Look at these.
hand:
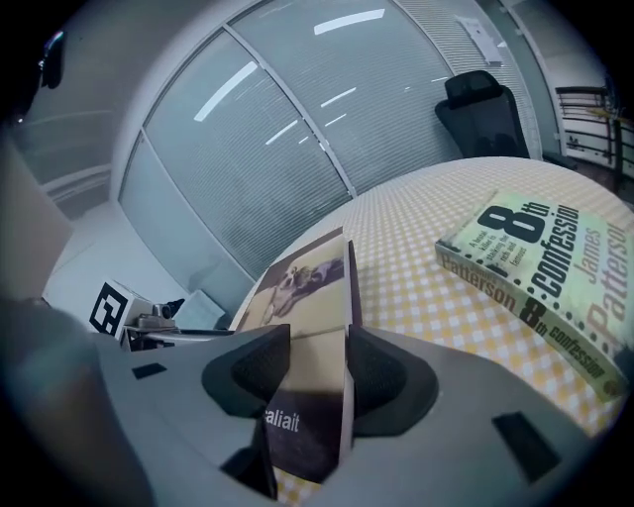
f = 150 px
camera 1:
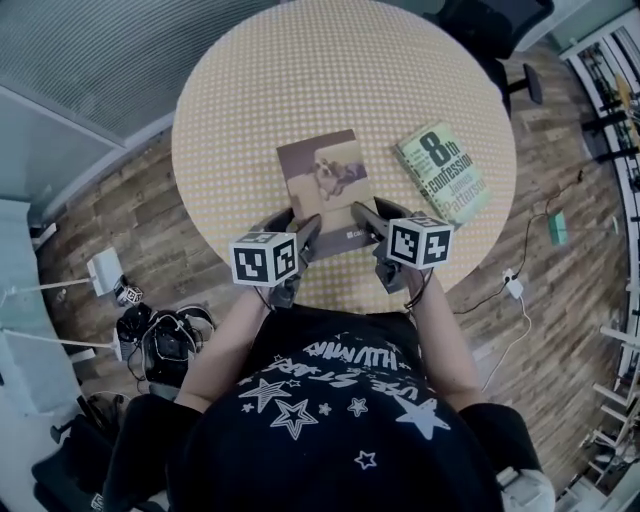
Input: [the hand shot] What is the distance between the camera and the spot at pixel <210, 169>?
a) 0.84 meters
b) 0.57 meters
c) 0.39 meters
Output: a) 0.84 meters
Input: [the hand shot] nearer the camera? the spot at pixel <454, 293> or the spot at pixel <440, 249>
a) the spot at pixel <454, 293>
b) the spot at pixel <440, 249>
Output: a) the spot at pixel <454, 293>
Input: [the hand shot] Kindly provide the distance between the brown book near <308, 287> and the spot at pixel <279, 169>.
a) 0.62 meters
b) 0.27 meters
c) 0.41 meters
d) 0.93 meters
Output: d) 0.93 meters
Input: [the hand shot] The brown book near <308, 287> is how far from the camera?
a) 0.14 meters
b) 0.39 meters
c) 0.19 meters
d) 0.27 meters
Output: a) 0.14 meters
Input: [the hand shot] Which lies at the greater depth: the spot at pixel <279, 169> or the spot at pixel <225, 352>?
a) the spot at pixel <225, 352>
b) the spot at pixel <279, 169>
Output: b) the spot at pixel <279, 169>
